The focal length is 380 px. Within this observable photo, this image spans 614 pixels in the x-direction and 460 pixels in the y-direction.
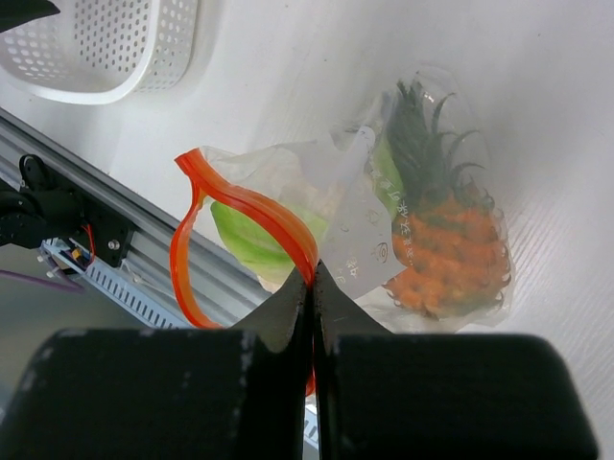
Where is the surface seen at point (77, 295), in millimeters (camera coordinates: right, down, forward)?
(-322, 108, 493)

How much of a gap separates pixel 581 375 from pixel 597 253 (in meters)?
0.11

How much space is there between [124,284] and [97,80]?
9.43 inches

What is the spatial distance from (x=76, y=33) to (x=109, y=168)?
6.13 inches

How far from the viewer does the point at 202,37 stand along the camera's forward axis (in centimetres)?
38.9

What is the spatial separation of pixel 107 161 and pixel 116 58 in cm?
12.0

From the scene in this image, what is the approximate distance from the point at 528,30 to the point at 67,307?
0.62 meters

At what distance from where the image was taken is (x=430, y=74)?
32.5 cm

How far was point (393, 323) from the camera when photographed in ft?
1.05

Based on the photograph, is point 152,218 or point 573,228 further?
point 152,218

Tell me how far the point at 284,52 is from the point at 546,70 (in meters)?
0.23

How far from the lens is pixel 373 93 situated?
34.3cm

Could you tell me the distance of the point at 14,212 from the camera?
397mm

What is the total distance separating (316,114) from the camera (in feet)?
1.19

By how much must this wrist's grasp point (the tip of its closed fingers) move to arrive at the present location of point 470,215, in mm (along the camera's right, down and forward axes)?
(132, -18, 162)

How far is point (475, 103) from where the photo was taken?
318 mm

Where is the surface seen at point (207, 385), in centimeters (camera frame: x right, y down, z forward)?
(-0.9, 1.4, 3.0)

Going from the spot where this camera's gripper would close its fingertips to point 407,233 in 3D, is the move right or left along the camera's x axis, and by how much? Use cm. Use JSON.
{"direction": "right", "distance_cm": 7.9}

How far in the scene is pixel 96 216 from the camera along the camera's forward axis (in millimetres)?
455

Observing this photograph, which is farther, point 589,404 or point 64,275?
point 64,275

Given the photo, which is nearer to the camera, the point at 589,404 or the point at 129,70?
the point at 589,404

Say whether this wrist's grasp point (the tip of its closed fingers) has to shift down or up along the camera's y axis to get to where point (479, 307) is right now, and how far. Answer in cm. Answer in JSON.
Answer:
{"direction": "down", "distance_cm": 6.3}

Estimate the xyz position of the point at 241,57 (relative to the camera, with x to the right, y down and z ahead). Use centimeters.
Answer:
(-7.5, -16.1, 37.9)

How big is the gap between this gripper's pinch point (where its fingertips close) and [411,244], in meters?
0.18

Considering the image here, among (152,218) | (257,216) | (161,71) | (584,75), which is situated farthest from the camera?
(152,218)

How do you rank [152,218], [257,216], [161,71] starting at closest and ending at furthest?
[257,216], [161,71], [152,218]

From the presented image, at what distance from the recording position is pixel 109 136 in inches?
17.62
